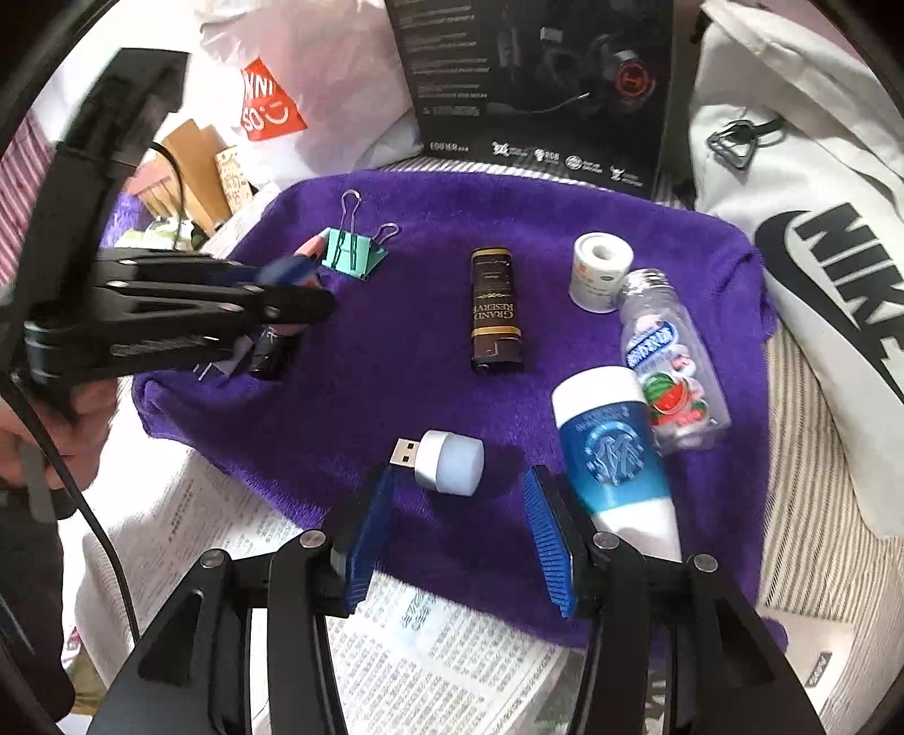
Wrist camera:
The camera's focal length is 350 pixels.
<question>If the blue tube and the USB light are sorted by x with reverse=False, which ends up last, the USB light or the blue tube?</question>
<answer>the blue tube</answer>
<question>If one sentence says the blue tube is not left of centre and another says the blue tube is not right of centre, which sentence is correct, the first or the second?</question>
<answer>the first</answer>
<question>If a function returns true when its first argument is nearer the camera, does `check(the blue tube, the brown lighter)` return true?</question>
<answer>yes</answer>
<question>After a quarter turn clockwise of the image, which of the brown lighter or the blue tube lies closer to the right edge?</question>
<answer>the brown lighter</answer>
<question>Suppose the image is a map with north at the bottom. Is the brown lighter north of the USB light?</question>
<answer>no</answer>
